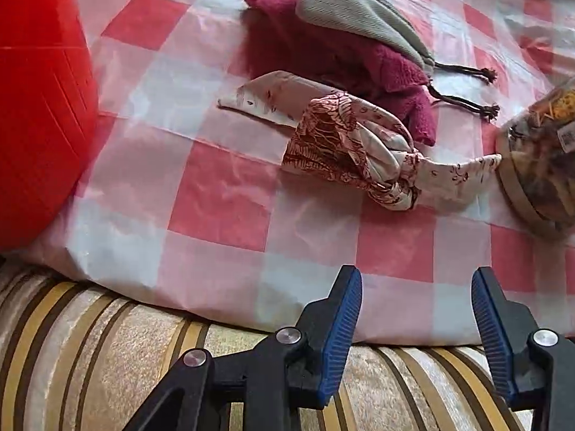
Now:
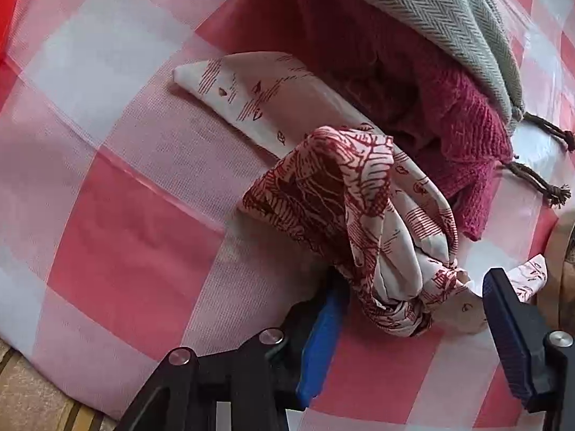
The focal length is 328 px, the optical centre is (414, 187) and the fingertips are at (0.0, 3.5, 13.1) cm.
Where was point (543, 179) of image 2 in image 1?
[474, 103]
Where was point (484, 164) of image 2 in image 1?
[416, 92]
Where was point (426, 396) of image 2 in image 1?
[442, 259]
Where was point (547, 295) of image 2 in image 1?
[508, 177]
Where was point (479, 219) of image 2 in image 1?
[429, 127]
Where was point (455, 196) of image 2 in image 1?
[406, 117]
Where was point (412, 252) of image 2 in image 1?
[385, 148]
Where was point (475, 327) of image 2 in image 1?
[451, 192]
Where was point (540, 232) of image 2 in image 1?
[487, 140]
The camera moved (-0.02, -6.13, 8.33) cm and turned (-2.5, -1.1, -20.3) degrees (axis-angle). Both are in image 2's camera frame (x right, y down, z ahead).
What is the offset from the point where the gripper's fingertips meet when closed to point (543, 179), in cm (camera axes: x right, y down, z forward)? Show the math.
Same point in image 1: (474, 103)
Lens distortion: small
Corrected for the turn = (474, 103) rotated by (2.5, 1.1, 20.3) degrees = (509, 115)
Shift in y = 115 - 179 = -64 px
Pixels from centre = 115 - 187 = -72 px
Depth = (focal length * move down - pixels from centre * move ahead) / shift = (328 * (-6.13) - (-72) * 8.33) / (-64) = (-2010.64 - (-599.76)) / (-64) = -1410.88 / (-64) = 22.0 cm
Right of the camera: about 9.2 cm
Down from the camera: about -0.5 cm
From the fingertips = (right, down, depth) - fingertips = (9.2, -0.5, 22.0) - (0.0, 3.5, 13.1) = (9.2, -4.0, 8.9) cm
Between the fingers? no
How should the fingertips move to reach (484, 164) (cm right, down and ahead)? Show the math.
Same point in image 1: (416, 92)
Lens distortion: small
Corrected for the turn = (416, 92) rotated by (2.5, 1.1, 20.3) degrees = (458, 84)
Shift in y = 84 - 164 = -80 px
Pixels from centre = 84 - 187 = -103 px
Depth = (focal length * move down - pixels from centre * move ahead) / shift = (328 * (-6.13) - (-103) * 8.33) / (-80) = (-2010.64 - (-857.99)) / (-80) = -1152.65 / (-80) = 14.4 cm
Right of the camera = (x - centre x) * depth / focal length = (484 - 414) * 14.4 / 328 = 3.1 cm
Down from the camera = (y - centre y) * depth / focal length = (164 - 187) * 14.4 / 328 = -1.0 cm
From the fingertips = (right, down, depth) - fingertips = (3.1, -1.0, 14.4) - (0.0, 3.5, 13.1) = (3.1, -4.5, 1.3) cm
Between the fingers? no
